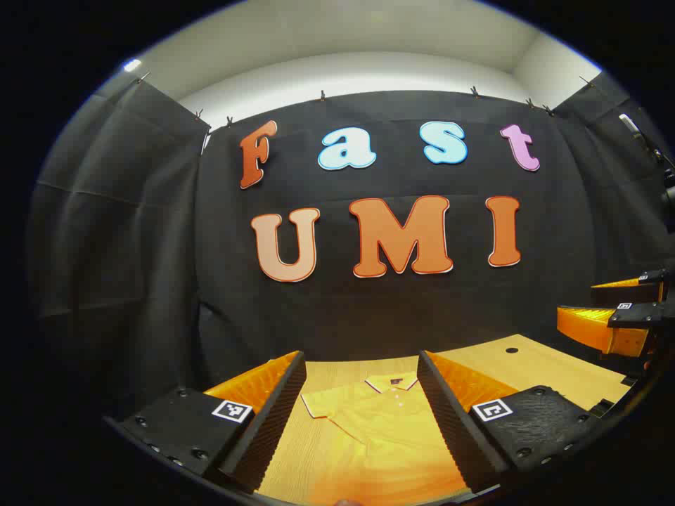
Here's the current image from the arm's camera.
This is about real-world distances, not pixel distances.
Input: How far from pixel (276, 171) is pixel (324, 334)?
Output: 838 mm
Input: Not the pixel distance, the real one: how far is pixel (370, 148) from pixel (219, 306)?
Output: 1068 mm
Input: How far does pixel (320, 303) lie from the point of view of this shot?
Output: 886 mm
